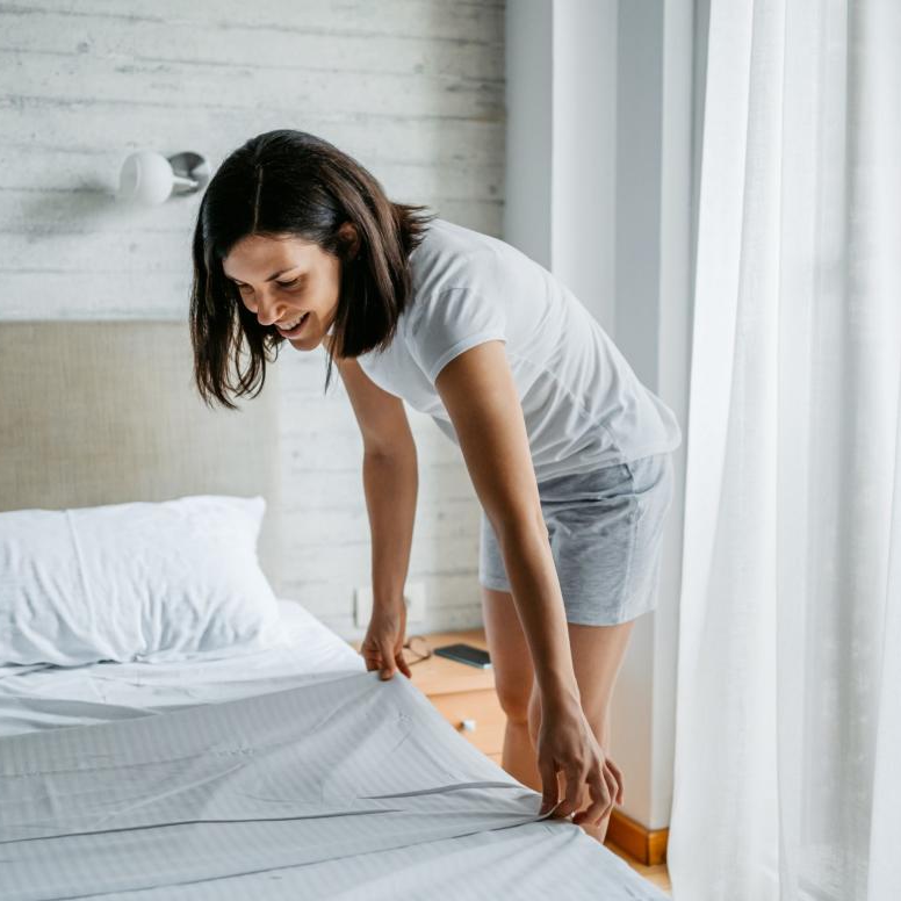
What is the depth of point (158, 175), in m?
2.54
